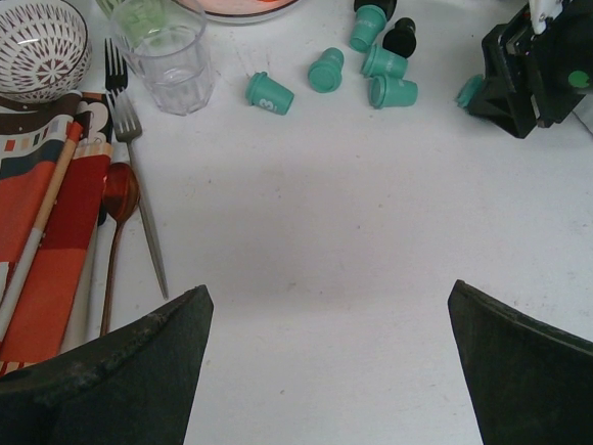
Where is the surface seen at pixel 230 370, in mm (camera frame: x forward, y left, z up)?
(331, 55, -123)

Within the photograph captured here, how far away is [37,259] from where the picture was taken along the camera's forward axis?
34.1cm

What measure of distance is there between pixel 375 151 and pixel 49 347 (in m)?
0.339

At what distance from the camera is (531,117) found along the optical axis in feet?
1.132

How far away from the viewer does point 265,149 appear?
0.411m

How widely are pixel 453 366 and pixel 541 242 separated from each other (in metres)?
0.151

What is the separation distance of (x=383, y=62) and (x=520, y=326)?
0.385 metres

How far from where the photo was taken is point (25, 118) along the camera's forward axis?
401mm

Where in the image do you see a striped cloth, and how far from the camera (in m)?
[36, 219], 0.347 m

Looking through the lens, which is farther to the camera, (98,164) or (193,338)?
(98,164)

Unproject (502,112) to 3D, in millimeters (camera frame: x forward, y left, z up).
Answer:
(365, -190, 102)

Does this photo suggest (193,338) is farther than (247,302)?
No

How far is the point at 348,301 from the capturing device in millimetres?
354

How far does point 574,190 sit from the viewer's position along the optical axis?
0.399 meters

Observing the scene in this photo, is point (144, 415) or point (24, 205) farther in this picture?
point (24, 205)

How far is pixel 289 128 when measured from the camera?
422mm

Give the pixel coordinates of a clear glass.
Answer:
(168, 51)

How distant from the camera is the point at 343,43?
0.468 m

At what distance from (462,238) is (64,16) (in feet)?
1.450
